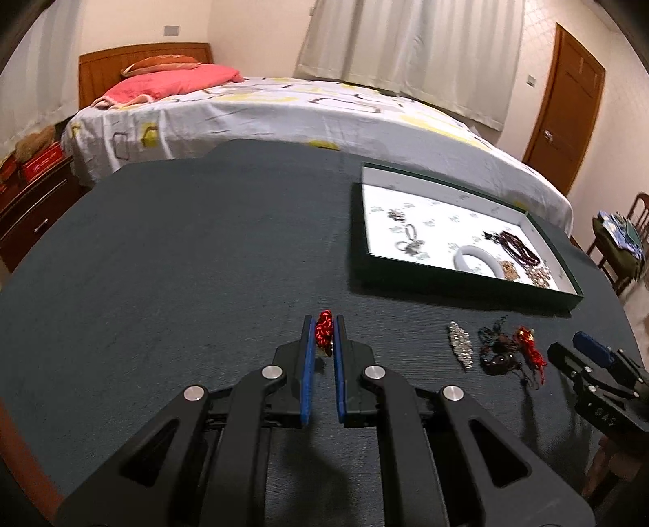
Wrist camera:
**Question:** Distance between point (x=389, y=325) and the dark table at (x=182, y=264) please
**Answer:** 7.4 inches.

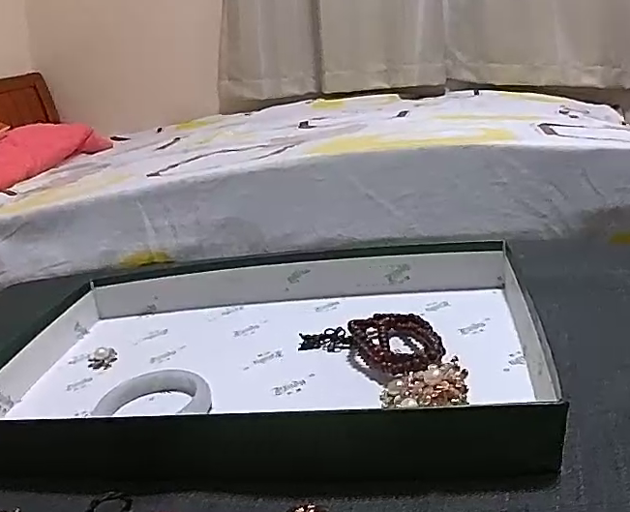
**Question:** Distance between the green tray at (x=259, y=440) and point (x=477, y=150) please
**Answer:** 18.4 inches.

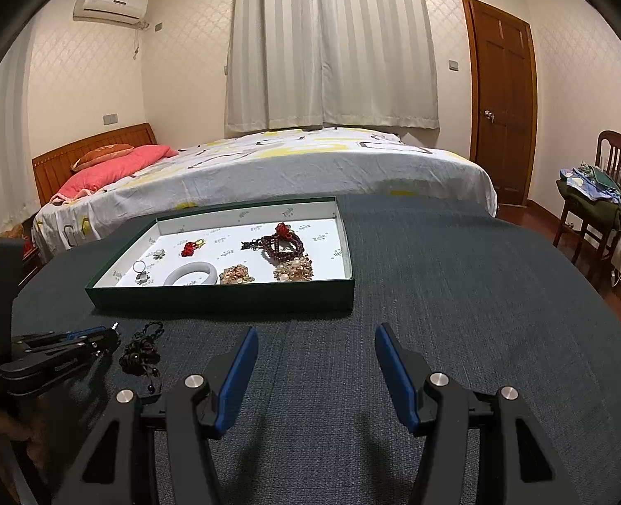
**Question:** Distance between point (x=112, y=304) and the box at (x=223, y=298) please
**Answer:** 6.5 inches.

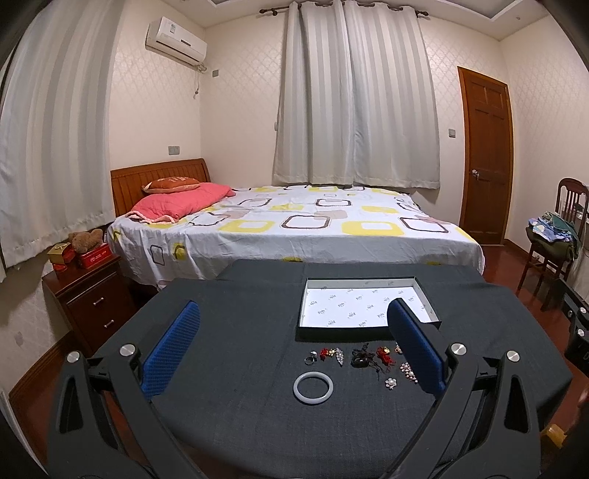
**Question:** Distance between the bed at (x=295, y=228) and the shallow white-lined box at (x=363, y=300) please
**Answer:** 19.4 inches.

